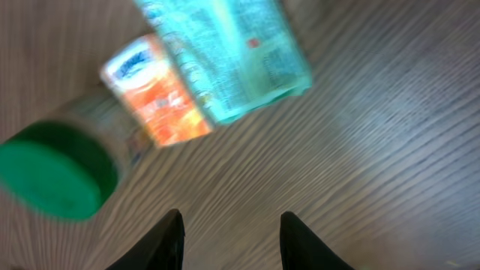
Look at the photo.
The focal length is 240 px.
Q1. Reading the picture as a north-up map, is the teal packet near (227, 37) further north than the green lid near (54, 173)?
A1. yes

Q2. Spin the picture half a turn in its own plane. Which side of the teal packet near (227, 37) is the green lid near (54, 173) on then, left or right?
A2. right

